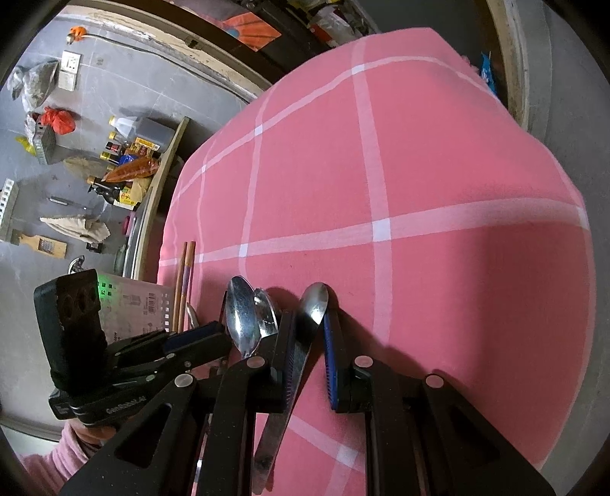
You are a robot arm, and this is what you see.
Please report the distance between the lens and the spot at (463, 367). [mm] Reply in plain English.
The distance between the camera and the spot at (463, 367) comes out to 62 mm.
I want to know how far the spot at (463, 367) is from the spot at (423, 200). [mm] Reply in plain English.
The actual distance between the spot at (463, 367) and the spot at (423, 200) is close to 65 mm.
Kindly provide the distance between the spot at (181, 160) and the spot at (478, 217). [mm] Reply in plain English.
A string stretched from the spot at (181, 160) to the spot at (478, 217) would measure 819 mm.
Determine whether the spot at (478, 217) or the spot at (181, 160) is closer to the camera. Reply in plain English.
The spot at (478, 217) and the spot at (181, 160) differ in depth, and the closer of them is the spot at (478, 217).
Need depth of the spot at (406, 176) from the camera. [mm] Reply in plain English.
The camera sees the spot at (406, 176) at a depth of 87 mm.
